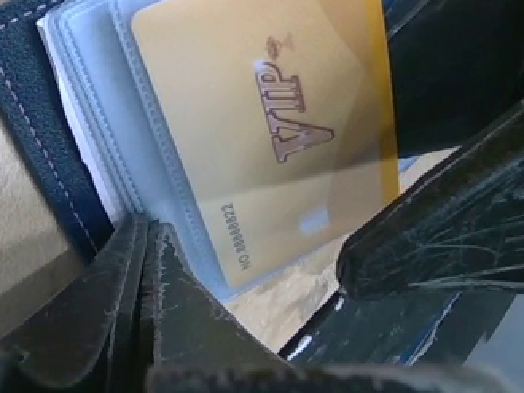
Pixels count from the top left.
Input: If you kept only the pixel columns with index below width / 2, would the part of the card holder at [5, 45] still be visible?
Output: yes
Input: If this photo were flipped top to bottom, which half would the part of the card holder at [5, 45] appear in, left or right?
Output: left
